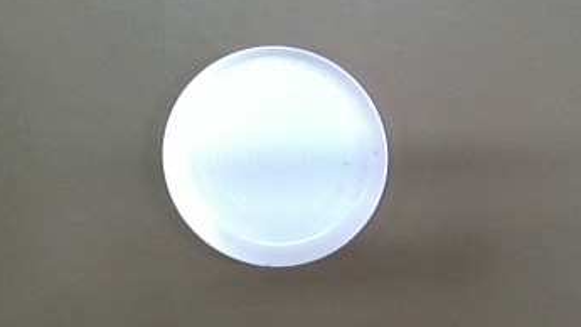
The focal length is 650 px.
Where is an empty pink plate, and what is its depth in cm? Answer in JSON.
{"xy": [275, 159], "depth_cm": 55.1}
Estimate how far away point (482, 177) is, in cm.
56.2
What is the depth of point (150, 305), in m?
0.582
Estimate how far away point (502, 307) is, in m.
0.588
